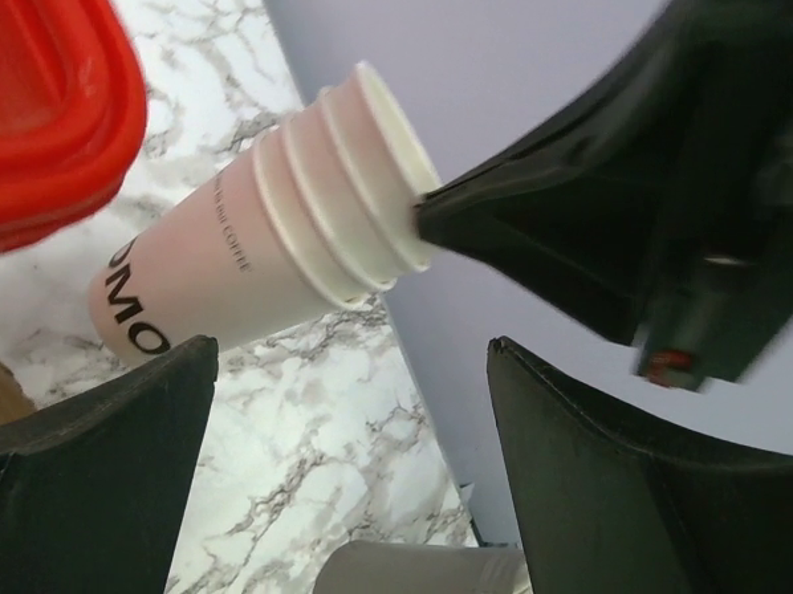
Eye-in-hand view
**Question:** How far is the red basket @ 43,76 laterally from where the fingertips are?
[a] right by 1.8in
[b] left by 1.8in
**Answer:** [b]

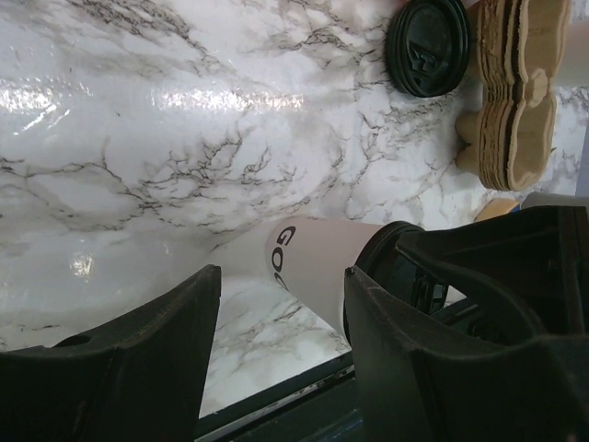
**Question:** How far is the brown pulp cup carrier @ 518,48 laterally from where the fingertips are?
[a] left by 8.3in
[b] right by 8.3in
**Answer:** [b]

